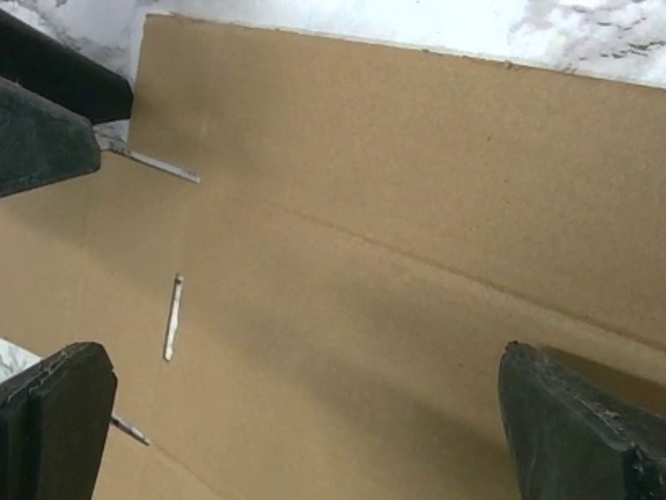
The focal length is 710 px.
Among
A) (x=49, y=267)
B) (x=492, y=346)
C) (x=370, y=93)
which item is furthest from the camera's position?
(x=49, y=267)

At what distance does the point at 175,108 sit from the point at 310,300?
0.274 feet

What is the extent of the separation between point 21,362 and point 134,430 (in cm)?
8.8

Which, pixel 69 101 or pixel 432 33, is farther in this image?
pixel 69 101

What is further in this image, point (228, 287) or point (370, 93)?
point (228, 287)

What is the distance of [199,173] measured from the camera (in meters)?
0.222

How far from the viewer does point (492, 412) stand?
157 millimetres

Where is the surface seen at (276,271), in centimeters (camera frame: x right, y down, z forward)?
(-1.6, 0.6, 20.0)

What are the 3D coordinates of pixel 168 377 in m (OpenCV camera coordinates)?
(-0.054, 0.042, 0.232)

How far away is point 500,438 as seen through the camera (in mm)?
156

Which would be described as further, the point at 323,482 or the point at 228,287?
the point at 228,287

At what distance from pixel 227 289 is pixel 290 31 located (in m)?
0.077

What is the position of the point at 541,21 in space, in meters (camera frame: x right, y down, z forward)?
(0.044, -0.048, 0.149)

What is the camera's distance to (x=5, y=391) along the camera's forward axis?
0.111 metres

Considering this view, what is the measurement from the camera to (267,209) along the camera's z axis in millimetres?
202

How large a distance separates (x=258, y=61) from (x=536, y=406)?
0.423 feet

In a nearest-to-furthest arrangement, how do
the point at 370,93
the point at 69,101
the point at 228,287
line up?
the point at 370,93
the point at 228,287
the point at 69,101

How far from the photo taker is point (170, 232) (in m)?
0.232

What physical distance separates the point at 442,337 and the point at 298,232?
0.171ft

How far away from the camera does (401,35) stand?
0.172 meters

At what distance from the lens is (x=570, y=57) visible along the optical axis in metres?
0.145

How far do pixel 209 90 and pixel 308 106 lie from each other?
0.042 meters

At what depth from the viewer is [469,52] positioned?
16.0 cm
